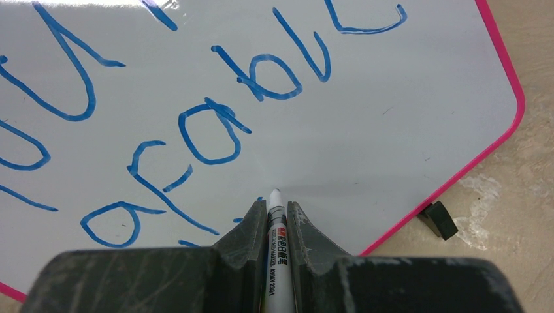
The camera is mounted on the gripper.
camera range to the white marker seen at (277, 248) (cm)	10.1
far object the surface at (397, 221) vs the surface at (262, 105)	surface at (397, 221)
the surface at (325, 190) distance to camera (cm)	19.5
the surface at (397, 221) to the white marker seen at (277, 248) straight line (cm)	14.9
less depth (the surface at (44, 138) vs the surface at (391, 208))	surface at (44, 138)
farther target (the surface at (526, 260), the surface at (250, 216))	surface at (526, 260)
